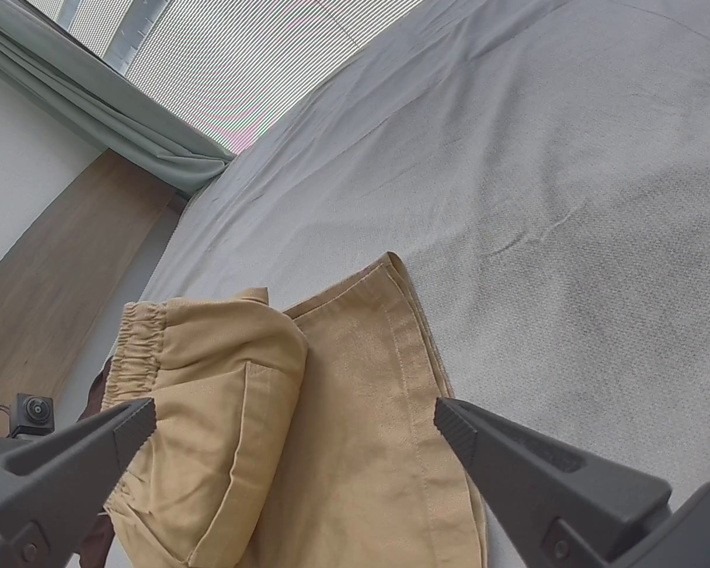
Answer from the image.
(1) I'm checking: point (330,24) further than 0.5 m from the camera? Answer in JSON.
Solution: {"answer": true}
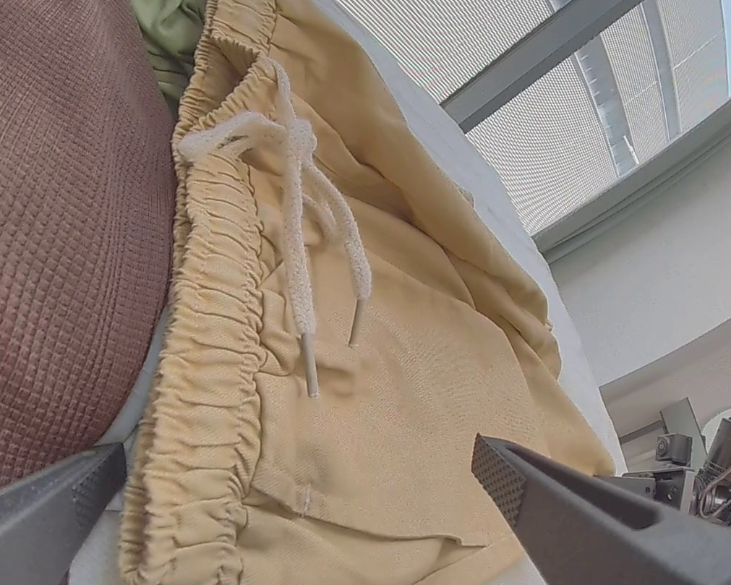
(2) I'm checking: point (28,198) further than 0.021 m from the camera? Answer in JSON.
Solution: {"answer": true}
